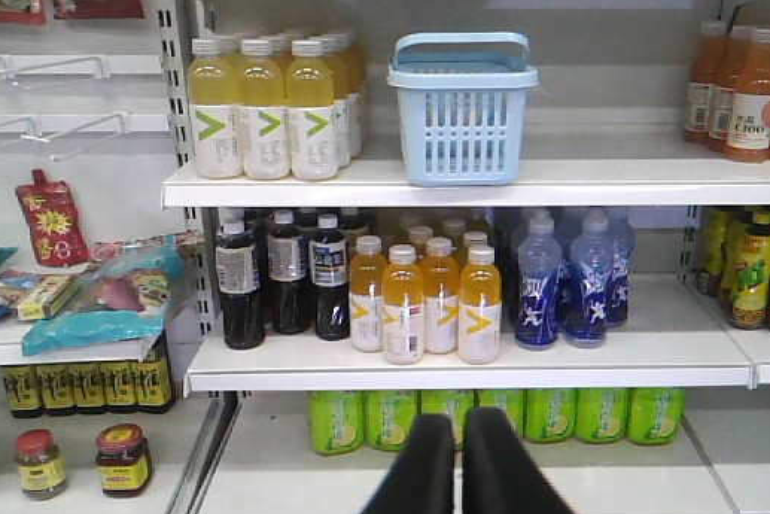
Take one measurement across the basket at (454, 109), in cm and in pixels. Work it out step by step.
Real span ≈ 16.3 cm
Edges: (399, 109), (523, 109)
Span in the image = 523 − 399 = 124 px
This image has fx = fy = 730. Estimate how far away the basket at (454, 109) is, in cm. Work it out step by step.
Depth = focal length × real span / span in the image = 730 × 16.3 / 124 = 96.0 cm
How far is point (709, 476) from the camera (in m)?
1.325
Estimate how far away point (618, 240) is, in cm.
121.9
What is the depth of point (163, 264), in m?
1.264
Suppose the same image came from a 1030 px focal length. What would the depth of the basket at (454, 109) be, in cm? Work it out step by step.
Depth = focal length × real span / span in the image = 1030 × 16.3 / 124 = 135.4 cm
